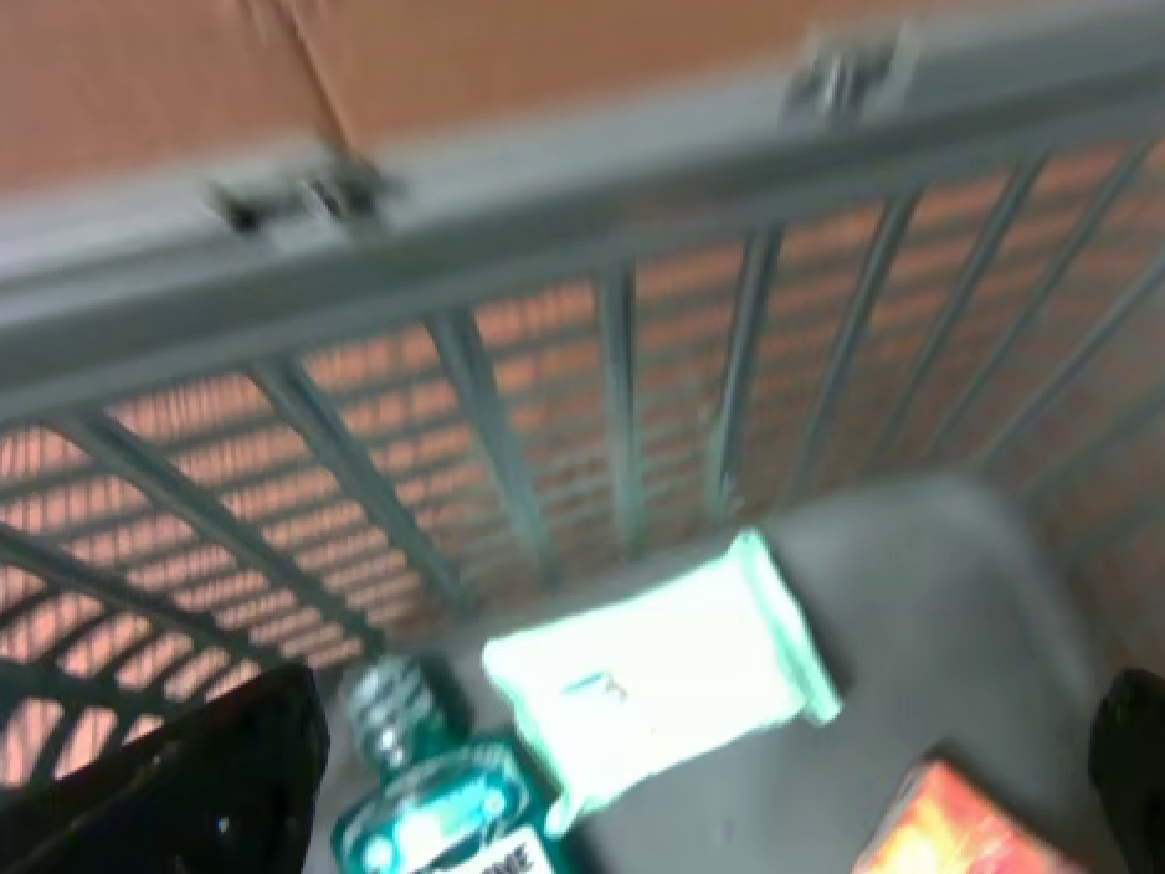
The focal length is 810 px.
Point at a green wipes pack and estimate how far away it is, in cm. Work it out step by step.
Location: (684, 666)
Opposite edges: (524, 737), (804, 619)
Size in the image = √((804 − 524)² + (737 − 619)²) = 304 px
True size ≈ 11.9 cm
Distance from the camera = focal length × true size / size in the image = 810 × 11.9 / 304 = 31.7 cm
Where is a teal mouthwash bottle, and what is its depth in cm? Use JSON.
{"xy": [453, 815], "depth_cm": 28.5}
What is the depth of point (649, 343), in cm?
20.4
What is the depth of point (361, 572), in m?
0.261
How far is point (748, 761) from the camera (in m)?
0.337
